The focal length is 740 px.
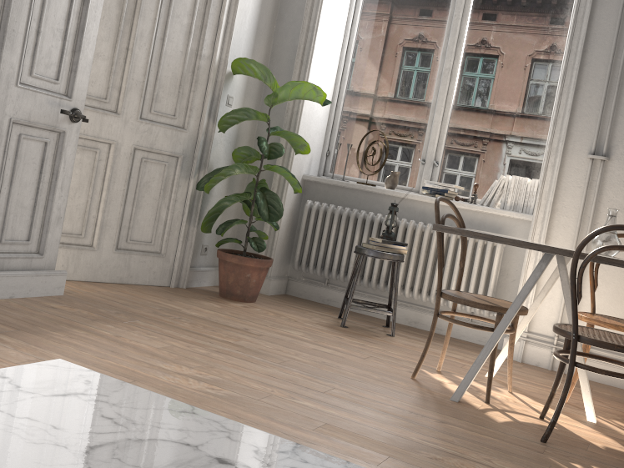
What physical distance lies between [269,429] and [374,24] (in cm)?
405

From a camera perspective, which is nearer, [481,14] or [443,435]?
[443,435]

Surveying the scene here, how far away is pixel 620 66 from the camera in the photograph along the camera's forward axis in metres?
4.51

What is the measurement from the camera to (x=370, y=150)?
578 cm

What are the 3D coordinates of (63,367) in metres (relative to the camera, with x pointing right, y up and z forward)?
(-0.48, -0.26, 1.44)

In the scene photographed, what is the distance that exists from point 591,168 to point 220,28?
2585mm

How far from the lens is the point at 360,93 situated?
5.83 meters

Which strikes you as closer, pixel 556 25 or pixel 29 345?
pixel 29 345

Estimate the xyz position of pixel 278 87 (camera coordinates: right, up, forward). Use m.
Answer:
(-0.23, 1.01, 5.04)

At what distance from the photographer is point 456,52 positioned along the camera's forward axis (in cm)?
549

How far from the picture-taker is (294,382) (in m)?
3.19

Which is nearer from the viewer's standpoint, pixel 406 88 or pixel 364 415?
pixel 364 415

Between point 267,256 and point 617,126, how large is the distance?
96.5 inches

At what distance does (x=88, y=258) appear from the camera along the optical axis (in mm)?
4643

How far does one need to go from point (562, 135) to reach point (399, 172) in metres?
1.24

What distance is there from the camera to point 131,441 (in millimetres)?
1131

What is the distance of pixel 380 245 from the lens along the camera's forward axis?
191 inches

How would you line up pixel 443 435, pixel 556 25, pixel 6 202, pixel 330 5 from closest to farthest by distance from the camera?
pixel 443 435
pixel 6 202
pixel 556 25
pixel 330 5

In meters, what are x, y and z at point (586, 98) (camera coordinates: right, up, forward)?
(1.73, 0.86, 4.63)

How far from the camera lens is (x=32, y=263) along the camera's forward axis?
12.9ft

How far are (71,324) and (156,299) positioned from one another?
103cm

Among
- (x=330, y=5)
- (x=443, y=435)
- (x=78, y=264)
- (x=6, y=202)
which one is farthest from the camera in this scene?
(x=330, y=5)

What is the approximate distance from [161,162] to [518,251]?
2479 mm
